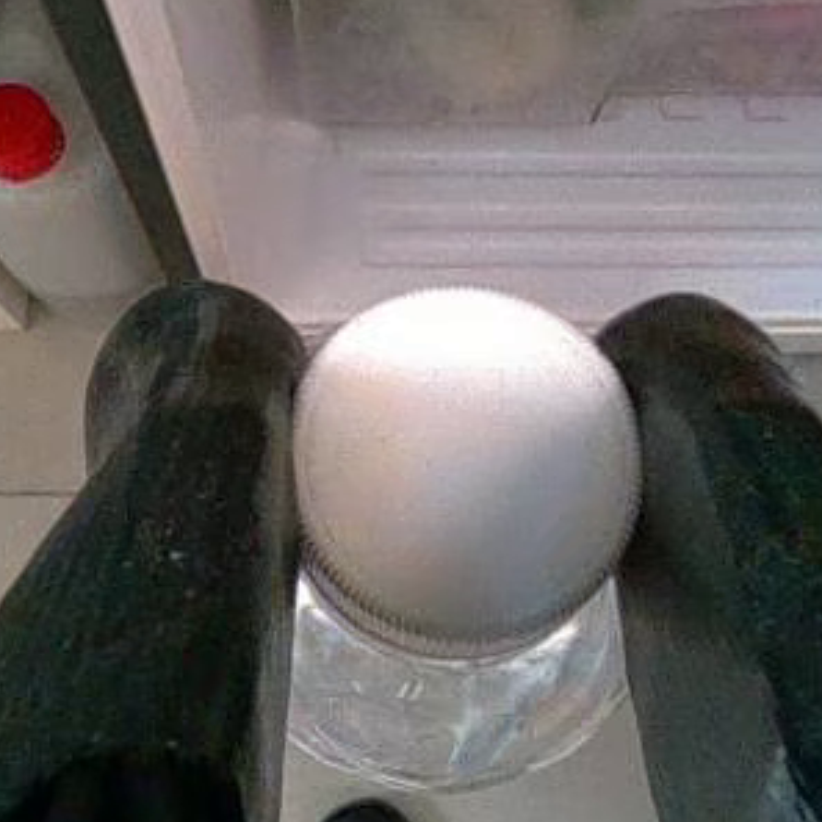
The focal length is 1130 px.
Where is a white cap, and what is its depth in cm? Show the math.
Pixel: (460, 422)
Opposite edges: (466, 291), (466, 654)
Size in the image = 654 - 291 = 363 px
Real size ≈ 2.8 cm
Distance = focal length · real size / size in the image = 1130 · 2.8 / 363 = 8.7 cm
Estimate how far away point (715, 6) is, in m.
0.611
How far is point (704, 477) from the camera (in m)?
0.073
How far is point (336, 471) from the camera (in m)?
0.085
